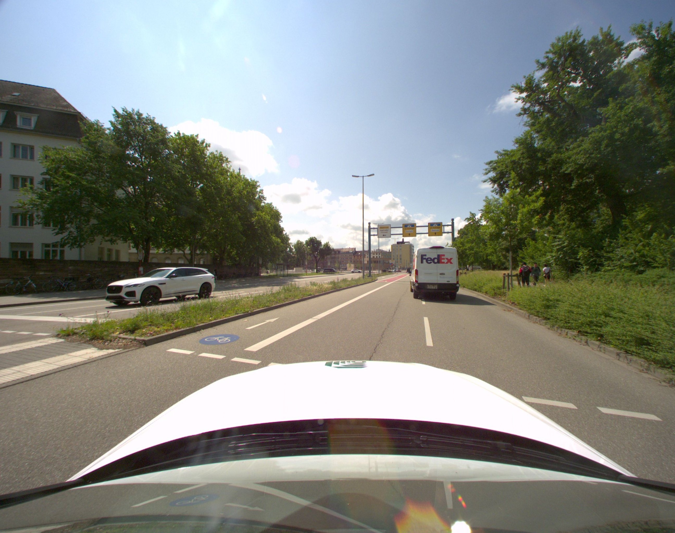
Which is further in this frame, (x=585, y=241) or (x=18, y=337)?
(x=585, y=241)

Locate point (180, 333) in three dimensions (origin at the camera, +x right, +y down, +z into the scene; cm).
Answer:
(-343, 144, 537)

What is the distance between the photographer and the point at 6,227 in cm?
2450

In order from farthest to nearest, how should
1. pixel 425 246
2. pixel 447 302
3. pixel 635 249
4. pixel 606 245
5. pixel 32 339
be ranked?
pixel 606 245, pixel 635 249, pixel 425 246, pixel 447 302, pixel 32 339

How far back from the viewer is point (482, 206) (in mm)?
12263

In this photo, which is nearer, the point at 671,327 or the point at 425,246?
the point at 671,327

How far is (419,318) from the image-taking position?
7443 mm

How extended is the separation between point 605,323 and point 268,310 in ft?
26.8

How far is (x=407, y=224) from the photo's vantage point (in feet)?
109

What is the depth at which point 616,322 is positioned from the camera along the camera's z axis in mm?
4402

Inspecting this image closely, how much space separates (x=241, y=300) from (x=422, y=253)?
799 cm

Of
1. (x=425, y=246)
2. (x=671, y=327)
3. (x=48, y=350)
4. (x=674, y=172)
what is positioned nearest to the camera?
(x=671, y=327)

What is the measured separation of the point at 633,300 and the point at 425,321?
403cm

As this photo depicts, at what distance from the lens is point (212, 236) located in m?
35.1

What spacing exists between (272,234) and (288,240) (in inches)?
618

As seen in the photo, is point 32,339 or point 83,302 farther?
point 83,302

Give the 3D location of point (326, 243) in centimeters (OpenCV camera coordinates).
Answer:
(-465, -648, 7617)

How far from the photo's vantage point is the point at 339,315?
778 centimetres

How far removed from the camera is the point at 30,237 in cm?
2509

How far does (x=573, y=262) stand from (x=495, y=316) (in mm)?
15252

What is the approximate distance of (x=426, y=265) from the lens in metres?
11.6

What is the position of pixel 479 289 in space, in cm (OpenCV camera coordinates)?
(831, 148, 1535)

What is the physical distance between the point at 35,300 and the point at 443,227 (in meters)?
35.4
